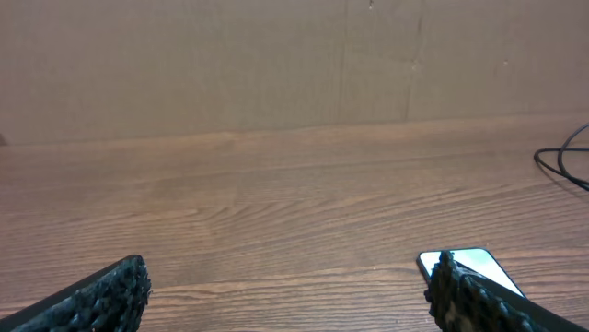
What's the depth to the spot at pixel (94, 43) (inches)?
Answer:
Roughly 20.4 inches
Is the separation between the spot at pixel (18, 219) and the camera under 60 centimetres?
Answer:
Yes
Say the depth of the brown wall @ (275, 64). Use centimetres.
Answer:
Roughly 56.4 centimetres
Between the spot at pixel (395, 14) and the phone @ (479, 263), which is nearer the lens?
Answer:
The phone @ (479, 263)
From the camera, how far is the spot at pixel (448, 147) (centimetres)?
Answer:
Roughly 53.1 centimetres
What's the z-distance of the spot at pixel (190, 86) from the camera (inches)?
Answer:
Roughly 22.4 inches
